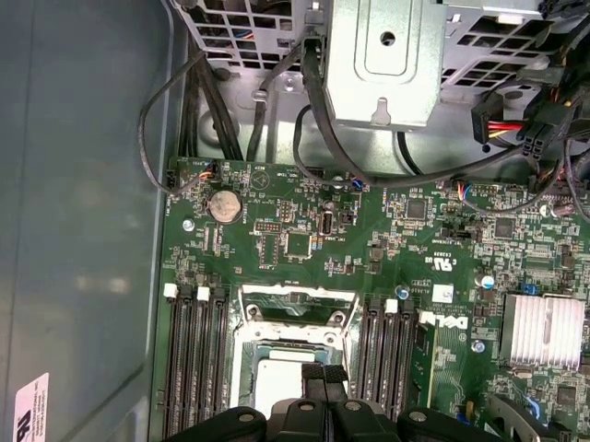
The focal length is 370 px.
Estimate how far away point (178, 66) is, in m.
0.232
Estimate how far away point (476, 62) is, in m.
0.204
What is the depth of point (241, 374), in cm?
23.8
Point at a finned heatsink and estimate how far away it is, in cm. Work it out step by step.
Position in the image: (544, 327)
Edge pixels: (539, 364), (545, 297)
Size in the image = √((545 - 539)² + (364 - 297)²) = 67 px
Physical size ≈ 4.3 cm
Distance from the camera = focal length × physical size / size in the image = 370 × 4.3 / 67 = 23.7 cm
